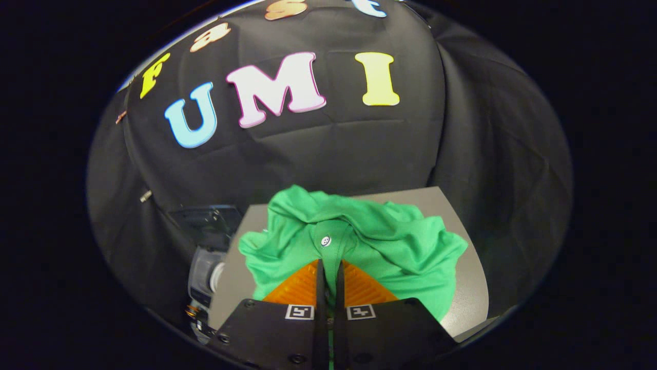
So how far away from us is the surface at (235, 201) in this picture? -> About 79.0 cm from the camera.
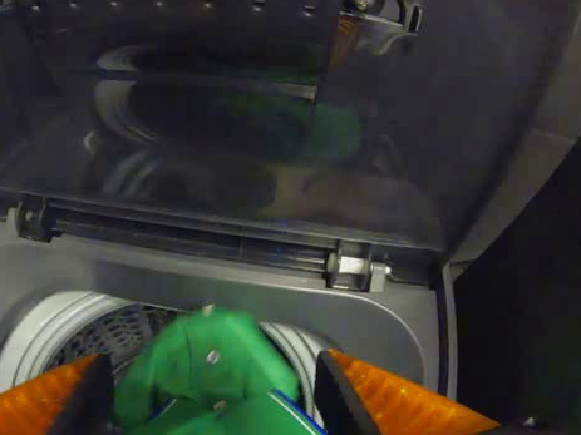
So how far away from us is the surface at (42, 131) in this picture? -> About 20.0 cm from the camera.
